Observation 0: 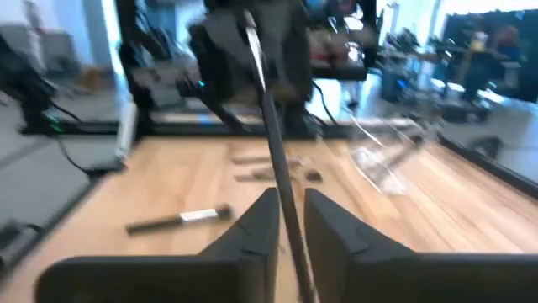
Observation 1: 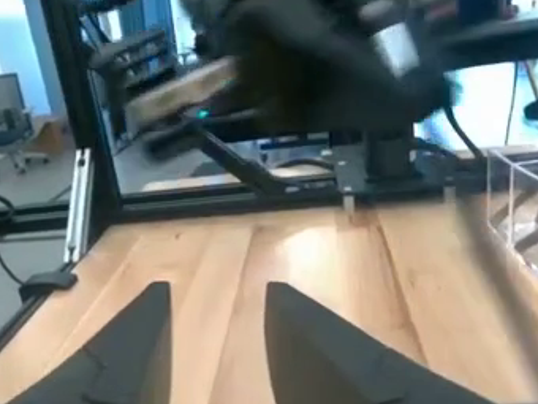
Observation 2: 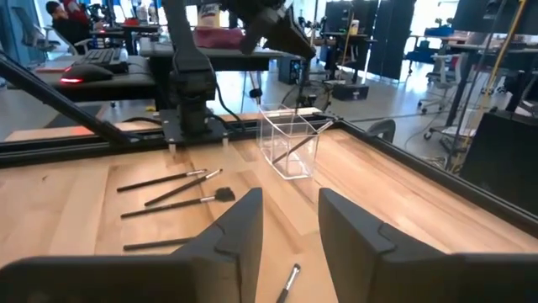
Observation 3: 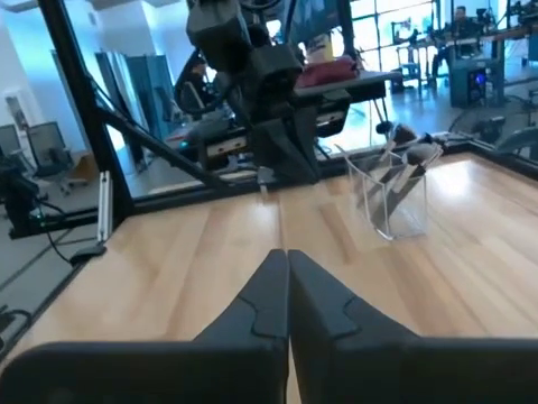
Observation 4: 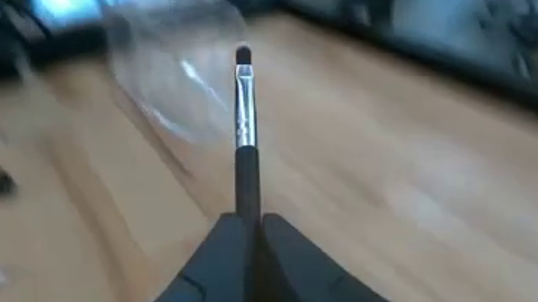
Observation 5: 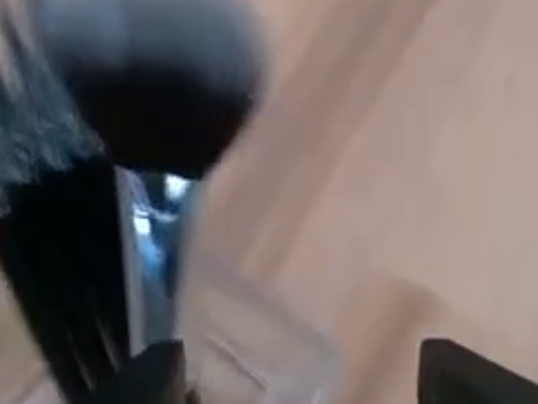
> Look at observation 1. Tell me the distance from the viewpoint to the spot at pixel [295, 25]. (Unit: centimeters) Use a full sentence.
From where the picture was taken, the spot at pixel [295, 25] is about 19.6 cm away.
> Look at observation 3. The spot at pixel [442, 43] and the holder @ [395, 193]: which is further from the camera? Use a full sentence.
Of the spot at pixel [442, 43] and the holder @ [395, 193], the more distant from the viewpoint is the spot at pixel [442, 43].
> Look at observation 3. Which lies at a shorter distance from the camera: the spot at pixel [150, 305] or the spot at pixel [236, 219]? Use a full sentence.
Out of the spot at pixel [150, 305] and the spot at pixel [236, 219], closest to the camera is the spot at pixel [150, 305].
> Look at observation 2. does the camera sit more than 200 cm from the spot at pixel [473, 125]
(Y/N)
Y
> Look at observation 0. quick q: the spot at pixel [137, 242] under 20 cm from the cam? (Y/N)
N
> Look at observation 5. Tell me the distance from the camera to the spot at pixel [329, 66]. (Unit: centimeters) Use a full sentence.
The spot at pixel [329, 66] sits 21.2 cm from the camera.
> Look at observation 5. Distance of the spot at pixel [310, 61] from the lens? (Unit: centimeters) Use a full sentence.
The estimated depth of the spot at pixel [310, 61] from the camera is 21.2 cm.
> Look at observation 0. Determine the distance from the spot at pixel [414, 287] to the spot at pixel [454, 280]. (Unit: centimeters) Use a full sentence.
The distance from the spot at pixel [414, 287] to the spot at pixel [454, 280] is 0.7 cm.
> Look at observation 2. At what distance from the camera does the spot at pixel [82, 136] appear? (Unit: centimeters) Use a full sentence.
Seen from the camera, the spot at pixel [82, 136] lies at a depth of 51.9 cm.
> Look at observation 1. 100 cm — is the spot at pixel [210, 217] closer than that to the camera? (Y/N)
Y
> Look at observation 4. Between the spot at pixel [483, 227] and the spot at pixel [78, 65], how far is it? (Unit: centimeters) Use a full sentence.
As the crow flies, the spot at pixel [78, 65] to the spot at pixel [483, 227] is 38.7 cm.
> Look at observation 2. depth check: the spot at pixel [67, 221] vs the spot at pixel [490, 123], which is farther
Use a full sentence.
Looking at the spot at pixel [67, 221] and the spot at pixel [490, 123], the one further back is the spot at pixel [490, 123].
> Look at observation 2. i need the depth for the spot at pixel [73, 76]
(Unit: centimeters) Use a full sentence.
The depth of the spot at pixel [73, 76] is 72.5 cm.
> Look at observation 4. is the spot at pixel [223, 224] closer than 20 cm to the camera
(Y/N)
Y
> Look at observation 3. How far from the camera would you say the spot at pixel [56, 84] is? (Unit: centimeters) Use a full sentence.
Seen from the camera, the spot at pixel [56, 84] lies at a depth of 467.1 cm.
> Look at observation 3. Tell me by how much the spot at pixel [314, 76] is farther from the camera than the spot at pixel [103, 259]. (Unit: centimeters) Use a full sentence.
The camera's distance to the spot at pixel [314, 76] is greater than its distance to the spot at pixel [103, 259] by 51.9 cm.
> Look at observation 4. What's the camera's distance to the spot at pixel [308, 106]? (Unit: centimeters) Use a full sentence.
The spot at pixel [308, 106] has a depth from the camera of 38.6 cm.
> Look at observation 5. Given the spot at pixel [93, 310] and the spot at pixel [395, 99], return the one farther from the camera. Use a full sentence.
Of the spot at pixel [93, 310] and the spot at pixel [395, 99], the one farther from the camera is the spot at pixel [395, 99].
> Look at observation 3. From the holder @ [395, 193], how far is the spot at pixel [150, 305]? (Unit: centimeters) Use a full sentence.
The vector from the holder @ [395, 193] to the spot at pixel [150, 305] has a length of 34.1 cm.
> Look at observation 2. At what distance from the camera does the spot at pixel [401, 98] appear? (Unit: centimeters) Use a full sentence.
The spot at pixel [401, 98] lies at roughly 442.1 cm from the camera.
